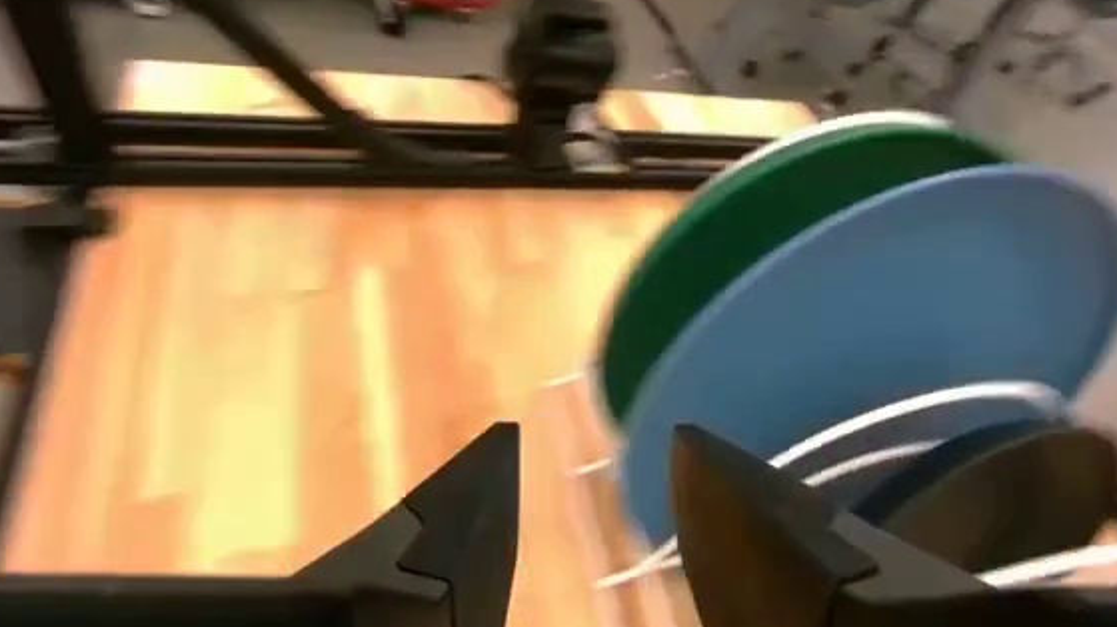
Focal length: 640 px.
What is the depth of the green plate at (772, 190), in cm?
29.2
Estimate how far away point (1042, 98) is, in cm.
306.4
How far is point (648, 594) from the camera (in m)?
0.371
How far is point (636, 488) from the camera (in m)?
0.303
